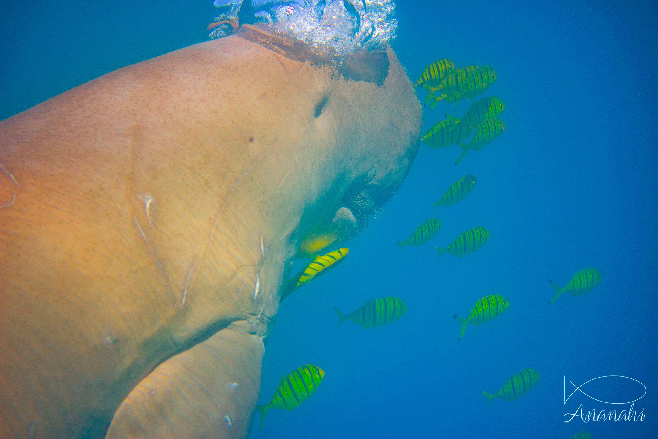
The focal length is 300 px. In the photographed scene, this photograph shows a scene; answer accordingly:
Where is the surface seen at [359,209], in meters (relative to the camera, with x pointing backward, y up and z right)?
(-3.28, 0.12, 0.34)

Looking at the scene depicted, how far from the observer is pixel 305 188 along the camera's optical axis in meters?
1.87

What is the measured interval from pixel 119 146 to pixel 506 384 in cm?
718

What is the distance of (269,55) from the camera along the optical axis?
1.93 meters

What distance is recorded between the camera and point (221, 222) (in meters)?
1.40

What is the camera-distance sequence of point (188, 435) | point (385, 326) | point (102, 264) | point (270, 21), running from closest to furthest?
point (102, 264) < point (188, 435) < point (270, 21) < point (385, 326)

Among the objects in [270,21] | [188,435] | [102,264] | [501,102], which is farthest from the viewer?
[501,102]

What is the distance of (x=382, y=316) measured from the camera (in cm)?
482

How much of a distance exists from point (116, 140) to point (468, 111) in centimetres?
439

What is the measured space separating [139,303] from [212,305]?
32 cm

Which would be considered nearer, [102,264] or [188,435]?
[102,264]

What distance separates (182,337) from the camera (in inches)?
49.6

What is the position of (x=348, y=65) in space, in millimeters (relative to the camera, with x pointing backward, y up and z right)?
(-2480, 1289, 163)

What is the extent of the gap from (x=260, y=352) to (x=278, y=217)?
2.42 ft

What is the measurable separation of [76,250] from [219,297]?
58 cm

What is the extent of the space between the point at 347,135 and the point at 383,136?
2.17ft

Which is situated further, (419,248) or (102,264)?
(419,248)

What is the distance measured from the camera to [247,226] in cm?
151

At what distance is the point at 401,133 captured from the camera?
310 centimetres

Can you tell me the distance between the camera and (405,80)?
318 centimetres

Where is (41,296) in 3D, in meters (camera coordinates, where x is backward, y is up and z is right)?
(-0.86, -0.22, -0.84)

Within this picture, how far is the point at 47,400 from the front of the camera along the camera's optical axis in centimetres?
86

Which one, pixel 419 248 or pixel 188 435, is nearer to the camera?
pixel 188 435
